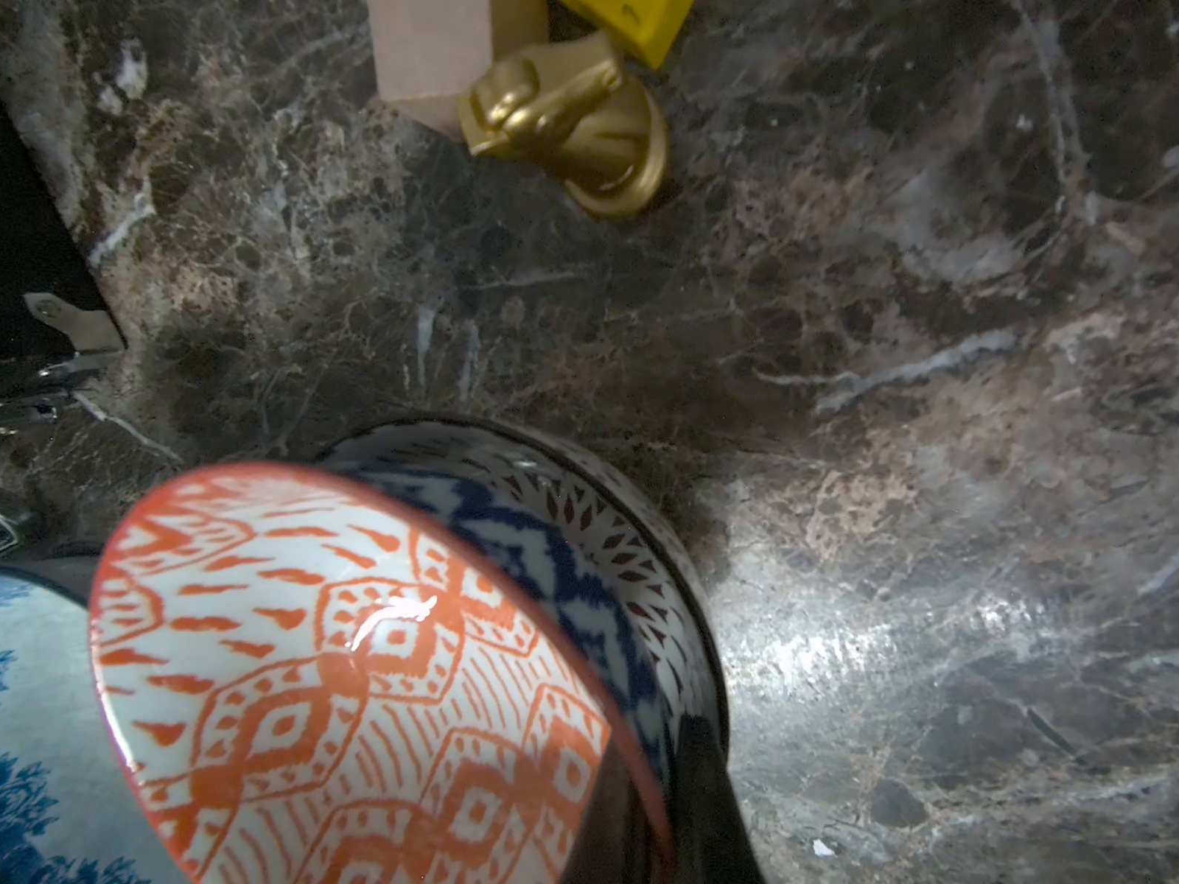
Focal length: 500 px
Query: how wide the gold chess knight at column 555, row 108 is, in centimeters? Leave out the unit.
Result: 2.7
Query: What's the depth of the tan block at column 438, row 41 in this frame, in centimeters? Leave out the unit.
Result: 10.8
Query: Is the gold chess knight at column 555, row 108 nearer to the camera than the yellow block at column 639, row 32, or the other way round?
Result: gold chess knight
